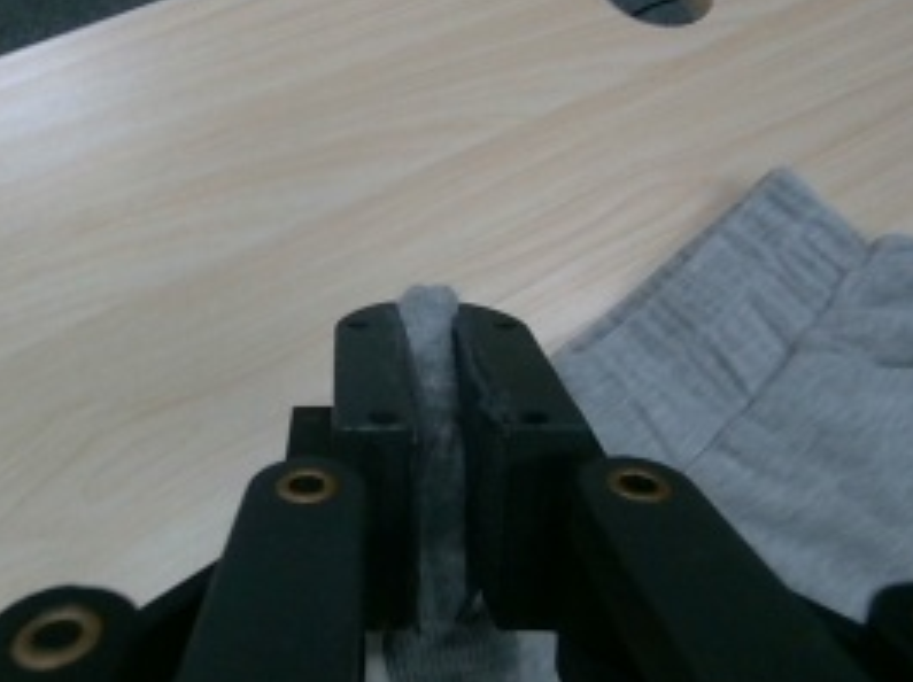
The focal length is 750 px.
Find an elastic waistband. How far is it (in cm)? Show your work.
Pixel: (666, 366)
Opposite edges: (661, 270), (768, 377)
Size in the image = sqrt((768 - 661)^2 + (377 - 270)^2) = 151 px
Real size ≈ 4.7 cm
Distance = focal length * real size / size in the image = 750 * 4.7 / 151 = 23.3 cm
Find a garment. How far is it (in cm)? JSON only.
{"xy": [849, 373], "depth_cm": 23.5}
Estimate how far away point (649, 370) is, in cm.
23.3
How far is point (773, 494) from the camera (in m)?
0.217
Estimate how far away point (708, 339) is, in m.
0.236
